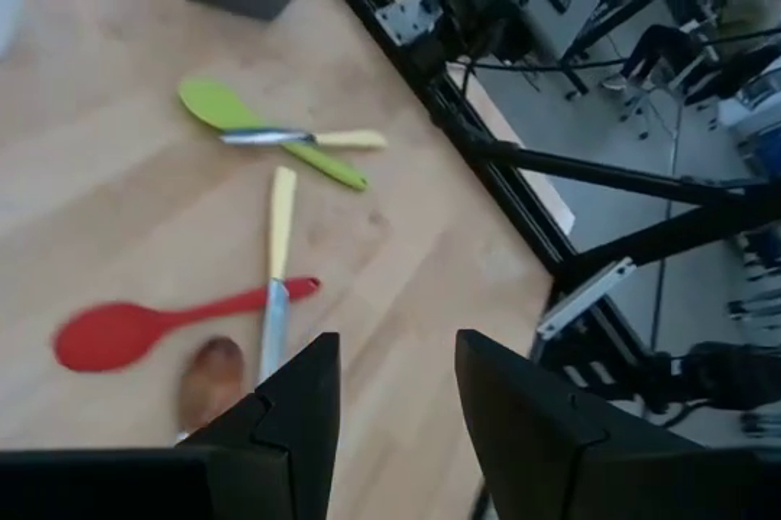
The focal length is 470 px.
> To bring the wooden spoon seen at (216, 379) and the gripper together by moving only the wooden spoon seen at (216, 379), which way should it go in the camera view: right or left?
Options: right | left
right
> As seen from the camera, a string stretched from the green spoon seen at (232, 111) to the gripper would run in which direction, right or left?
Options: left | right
right
